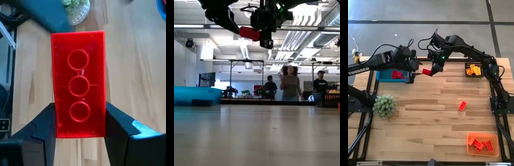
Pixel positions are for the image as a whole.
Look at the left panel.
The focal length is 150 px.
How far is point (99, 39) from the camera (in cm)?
8.8
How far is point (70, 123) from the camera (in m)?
0.093
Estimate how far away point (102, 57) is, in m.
0.089
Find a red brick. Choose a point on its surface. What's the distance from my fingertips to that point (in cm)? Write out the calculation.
Where the fingertips would meet: at (76, 109), depth ≈ 10.9 cm
Red brick: at (78, 83), depth ≈ 9.0 cm
Ahead = object depth - fingertip depth = 9.0 - 10.9 = -1.9 cm
Right of the fingertips ≈ -0.1 cm
Down from the fingertips ≈ -1.9 cm
Total distance = sqrt(ahead^2 + right^2 + down^2) = sqrt((-1.9)^2 + (-0.1)^2 + (-1.9)^2) = 2.7 cm
